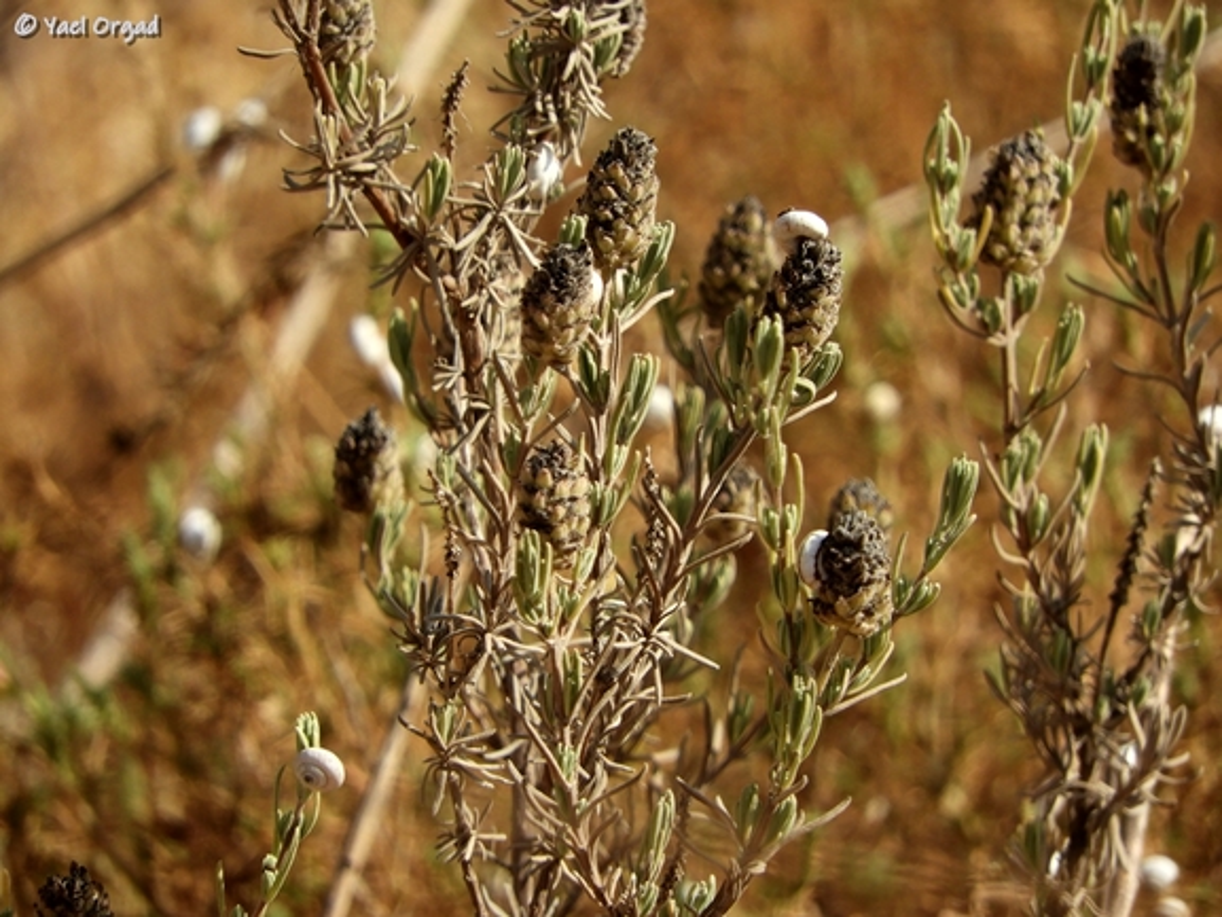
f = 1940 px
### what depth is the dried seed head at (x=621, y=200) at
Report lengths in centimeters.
31.1

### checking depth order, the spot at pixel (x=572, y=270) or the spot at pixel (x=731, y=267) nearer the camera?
spot at pixel (x=572, y=270)

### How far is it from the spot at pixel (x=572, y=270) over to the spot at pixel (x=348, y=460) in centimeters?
8.3

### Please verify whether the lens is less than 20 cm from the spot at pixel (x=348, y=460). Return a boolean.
False

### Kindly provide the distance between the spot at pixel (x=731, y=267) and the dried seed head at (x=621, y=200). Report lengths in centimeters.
5.8

